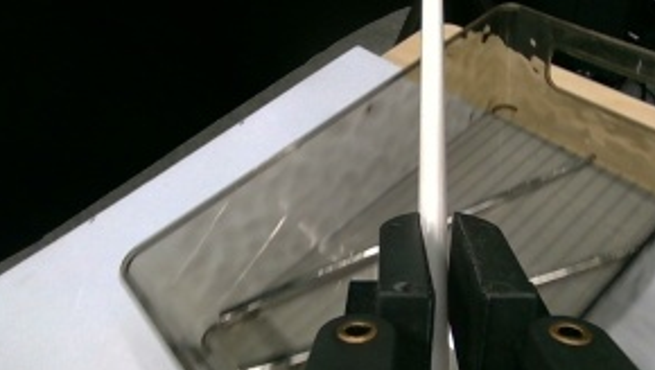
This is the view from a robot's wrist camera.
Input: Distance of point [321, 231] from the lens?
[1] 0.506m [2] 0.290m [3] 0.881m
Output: 2
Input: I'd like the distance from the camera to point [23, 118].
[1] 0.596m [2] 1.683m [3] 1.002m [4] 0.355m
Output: 1
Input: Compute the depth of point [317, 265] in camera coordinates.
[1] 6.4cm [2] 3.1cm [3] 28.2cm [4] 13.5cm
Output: 3
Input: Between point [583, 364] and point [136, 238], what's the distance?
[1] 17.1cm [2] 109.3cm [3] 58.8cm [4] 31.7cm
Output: 4
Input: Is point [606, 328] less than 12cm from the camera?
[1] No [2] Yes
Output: 1
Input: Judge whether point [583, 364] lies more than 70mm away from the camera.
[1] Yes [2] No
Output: 2
